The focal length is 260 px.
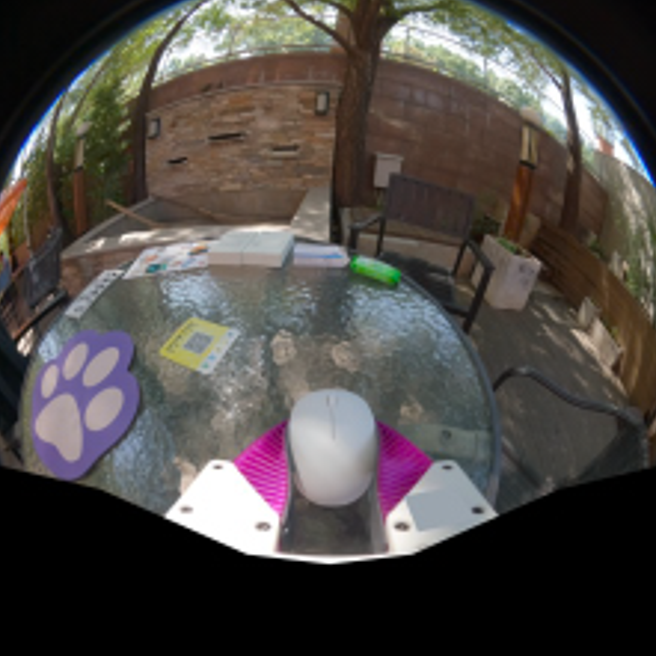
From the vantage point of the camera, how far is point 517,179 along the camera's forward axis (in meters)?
1.637

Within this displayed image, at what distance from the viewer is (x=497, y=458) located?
20.5 cm

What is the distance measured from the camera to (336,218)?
294.1cm

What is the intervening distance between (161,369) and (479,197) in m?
3.931

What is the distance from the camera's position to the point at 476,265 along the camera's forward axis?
2.208 metres

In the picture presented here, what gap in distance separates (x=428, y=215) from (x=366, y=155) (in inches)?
82.02

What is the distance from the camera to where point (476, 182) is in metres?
2.703

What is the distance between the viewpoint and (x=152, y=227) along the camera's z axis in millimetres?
2360

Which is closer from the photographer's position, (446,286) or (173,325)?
(173,325)

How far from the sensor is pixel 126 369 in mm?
247

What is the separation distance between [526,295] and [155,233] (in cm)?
299.1

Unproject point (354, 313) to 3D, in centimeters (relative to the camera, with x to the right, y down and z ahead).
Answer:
(3.9, -2.2, 37.9)

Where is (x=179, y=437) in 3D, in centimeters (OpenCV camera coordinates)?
(-14.3, 10.5, 20.3)

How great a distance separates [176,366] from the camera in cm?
26.9

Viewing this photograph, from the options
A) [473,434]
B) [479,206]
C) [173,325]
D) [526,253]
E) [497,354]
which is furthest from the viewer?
[479,206]

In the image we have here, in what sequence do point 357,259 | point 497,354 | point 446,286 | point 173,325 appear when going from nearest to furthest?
point 173,325 < point 357,259 < point 446,286 < point 497,354

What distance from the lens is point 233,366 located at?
0.280m

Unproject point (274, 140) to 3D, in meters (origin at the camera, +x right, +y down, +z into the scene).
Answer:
(-0.616, -2.142, 2.354)

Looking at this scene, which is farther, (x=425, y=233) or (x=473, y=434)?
(x=425, y=233)

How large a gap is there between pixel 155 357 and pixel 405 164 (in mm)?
3390

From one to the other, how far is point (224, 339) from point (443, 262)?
235.8 cm

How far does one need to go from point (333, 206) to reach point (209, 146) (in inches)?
70.23

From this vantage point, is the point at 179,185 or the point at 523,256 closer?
the point at 523,256
